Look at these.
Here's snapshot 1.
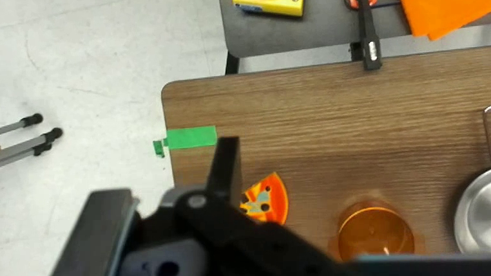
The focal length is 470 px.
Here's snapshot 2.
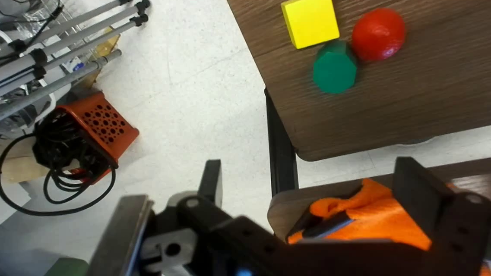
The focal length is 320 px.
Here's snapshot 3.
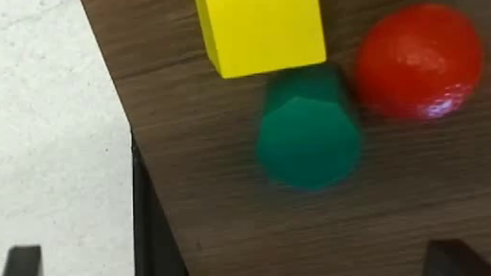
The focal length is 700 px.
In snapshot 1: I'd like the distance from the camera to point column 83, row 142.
1.35 m.

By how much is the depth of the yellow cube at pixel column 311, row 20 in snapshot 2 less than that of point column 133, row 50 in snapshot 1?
1.01 m.

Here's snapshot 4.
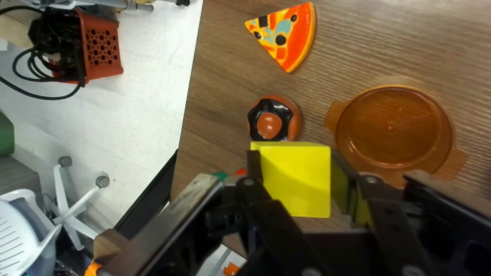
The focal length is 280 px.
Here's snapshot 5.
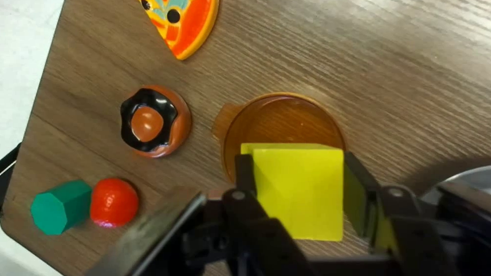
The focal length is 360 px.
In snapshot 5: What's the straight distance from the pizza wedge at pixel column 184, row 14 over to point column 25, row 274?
1.47 m.

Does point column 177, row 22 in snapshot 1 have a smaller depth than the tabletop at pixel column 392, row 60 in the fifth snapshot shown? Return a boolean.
False

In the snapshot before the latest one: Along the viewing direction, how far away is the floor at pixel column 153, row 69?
1.27 m.

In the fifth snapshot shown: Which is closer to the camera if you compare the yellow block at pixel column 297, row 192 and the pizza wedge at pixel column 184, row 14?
The yellow block.

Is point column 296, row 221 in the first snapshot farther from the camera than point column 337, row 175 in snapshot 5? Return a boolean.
True

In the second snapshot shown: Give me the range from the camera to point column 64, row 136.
1.17 m.

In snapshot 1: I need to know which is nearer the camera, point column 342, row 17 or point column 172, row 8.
Point column 342, row 17.

